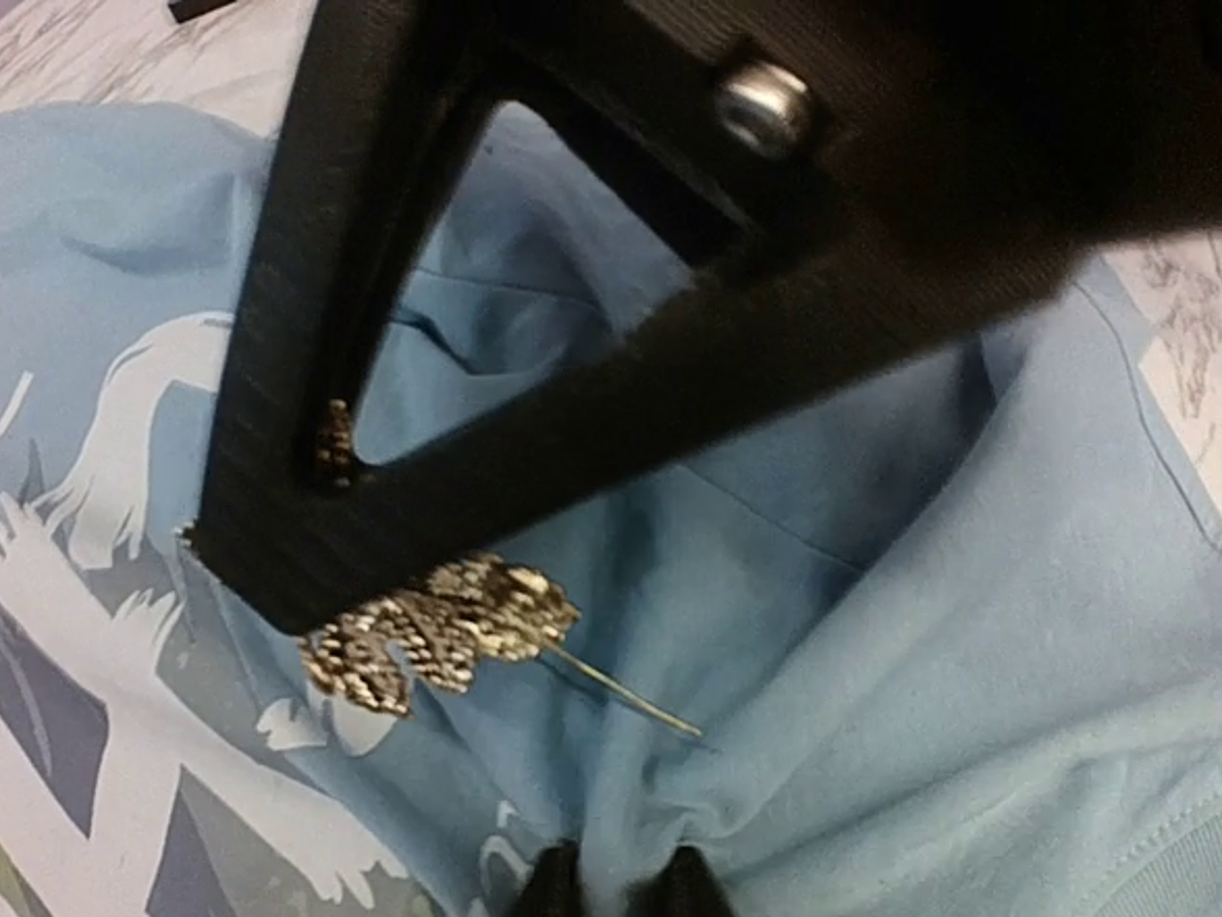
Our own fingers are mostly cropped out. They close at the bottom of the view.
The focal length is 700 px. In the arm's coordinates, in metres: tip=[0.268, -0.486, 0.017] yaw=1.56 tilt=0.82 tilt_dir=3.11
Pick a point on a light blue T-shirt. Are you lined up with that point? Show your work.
Light blue T-shirt: at (948, 608)
Going straight down, the gripper lands at: (620, 876)
Error right in the picture ≈ 0.052 m
Error up in the picture ≈ 0.038 m
Picture right, in the arm's axes = (cos(yaw), sin(yaw)) = (cos(1.56), sin(1.56)) = (0.011, 1.000)
Picture up, in the arm's axes = (-sin(yaw), cos(yaw)) = (-1.000, 0.011)
Move = error right · picture right + error up · picture up = 0.052 · (0.011, 1.000) + 0.038 · (-1.000, 0.011) = (-0.037, 0.052) m
Goal = tip + move = (0.268, -0.486) + (-0.037, 0.052) = (0.231, -0.434) m
Length of the move = √((-0.037)² + 0.052²) = 0.064 m
Lined up (within 0.02 m)? 0.064 ≥ 0.02, so no
